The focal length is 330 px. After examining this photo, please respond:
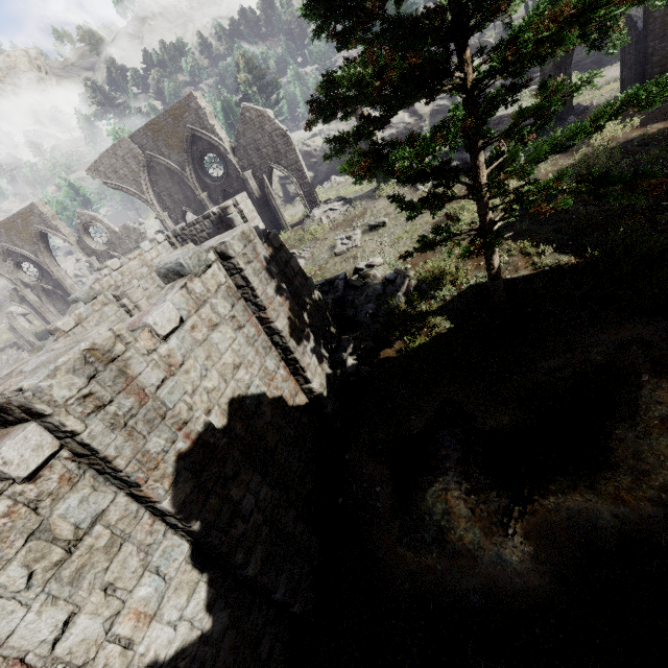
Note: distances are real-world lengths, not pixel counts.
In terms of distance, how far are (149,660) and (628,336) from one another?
405 inches

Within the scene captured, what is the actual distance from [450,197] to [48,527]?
8.41 meters

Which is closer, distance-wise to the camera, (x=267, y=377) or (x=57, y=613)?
(x=57, y=613)

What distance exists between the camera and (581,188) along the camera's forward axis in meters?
5.86

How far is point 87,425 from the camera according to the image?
3572 mm

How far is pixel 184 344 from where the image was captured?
555 centimetres

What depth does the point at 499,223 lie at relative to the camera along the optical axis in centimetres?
921

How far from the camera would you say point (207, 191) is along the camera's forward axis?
77.4 feet

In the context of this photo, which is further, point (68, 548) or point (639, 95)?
point (639, 95)

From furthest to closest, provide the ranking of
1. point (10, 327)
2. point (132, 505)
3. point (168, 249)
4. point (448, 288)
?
1. point (10, 327)
2. point (168, 249)
3. point (448, 288)
4. point (132, 505)

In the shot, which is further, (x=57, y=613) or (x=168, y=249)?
(x=168, y=249)

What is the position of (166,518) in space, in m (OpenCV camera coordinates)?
(-2.22, 2.44, 4.42)

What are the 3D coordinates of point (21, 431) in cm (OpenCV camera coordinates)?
(-313, 98, 334)

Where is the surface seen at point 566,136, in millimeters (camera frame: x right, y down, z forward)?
(4620, -3935, 6645)

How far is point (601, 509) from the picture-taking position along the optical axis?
18.8ft

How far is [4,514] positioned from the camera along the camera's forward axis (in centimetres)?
314

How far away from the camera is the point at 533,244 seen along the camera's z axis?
10.9m

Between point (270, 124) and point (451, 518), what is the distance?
71.9ft

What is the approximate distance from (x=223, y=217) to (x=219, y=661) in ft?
54.7

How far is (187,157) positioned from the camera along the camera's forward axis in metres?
22.3

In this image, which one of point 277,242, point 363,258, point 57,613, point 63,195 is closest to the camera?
point 57,613

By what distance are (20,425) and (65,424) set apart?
21.1 inches

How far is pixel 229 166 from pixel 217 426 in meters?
21.3
